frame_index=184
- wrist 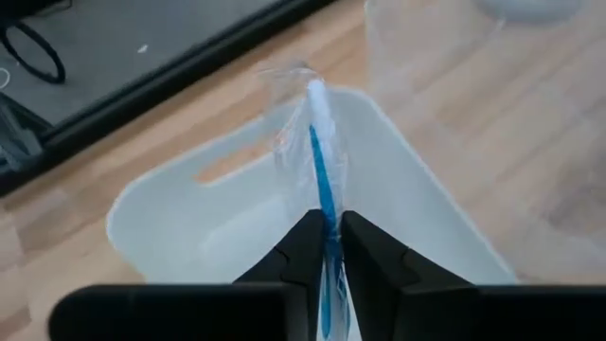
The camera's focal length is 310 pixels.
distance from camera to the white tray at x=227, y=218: 207 millimeters
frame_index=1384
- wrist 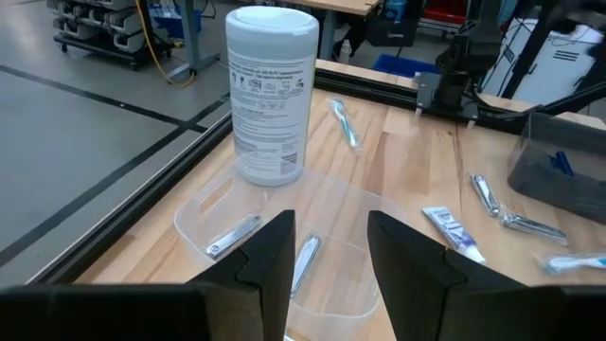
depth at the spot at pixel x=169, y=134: 2048 millimeters
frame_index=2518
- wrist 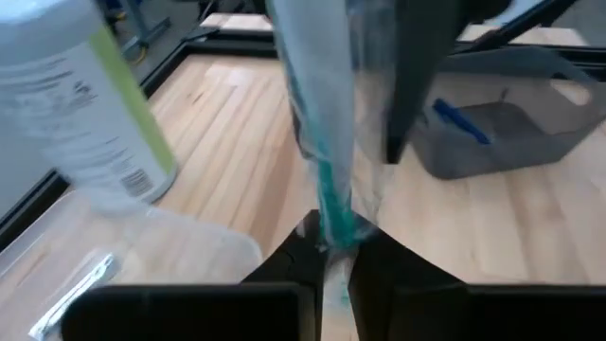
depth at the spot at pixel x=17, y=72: 215 millimeters
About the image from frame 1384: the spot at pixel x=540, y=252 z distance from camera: 384 millimeters
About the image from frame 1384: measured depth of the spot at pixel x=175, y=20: 2904 millimeters
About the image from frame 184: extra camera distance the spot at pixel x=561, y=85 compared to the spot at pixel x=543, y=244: 46 millimeters
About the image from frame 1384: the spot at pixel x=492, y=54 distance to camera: 544 millimeters
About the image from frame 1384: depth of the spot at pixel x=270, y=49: 316 millimeters
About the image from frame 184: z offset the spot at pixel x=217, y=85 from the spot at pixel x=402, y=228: 66 millimeters
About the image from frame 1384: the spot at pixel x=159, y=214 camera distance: 379 millimeters
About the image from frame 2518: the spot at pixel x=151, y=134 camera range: 298 millimeters
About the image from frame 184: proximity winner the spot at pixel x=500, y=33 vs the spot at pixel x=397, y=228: The spot at pixel x=397, y=228
